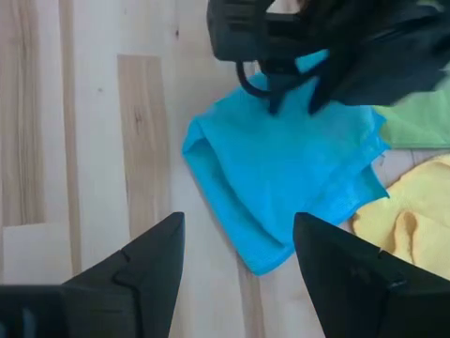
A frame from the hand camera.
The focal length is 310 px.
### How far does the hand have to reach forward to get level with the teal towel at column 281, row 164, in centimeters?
16.8 cm.

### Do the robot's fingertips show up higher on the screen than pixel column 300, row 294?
Yes.

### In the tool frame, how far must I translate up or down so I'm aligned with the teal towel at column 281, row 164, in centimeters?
Down by 3.7 cm.

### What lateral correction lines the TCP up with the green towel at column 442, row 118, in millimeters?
Right by 281 mm.

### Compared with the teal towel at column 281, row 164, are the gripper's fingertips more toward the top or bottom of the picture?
Bottom.

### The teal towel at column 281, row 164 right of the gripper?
Yes.

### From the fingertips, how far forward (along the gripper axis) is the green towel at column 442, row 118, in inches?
11.3 in.

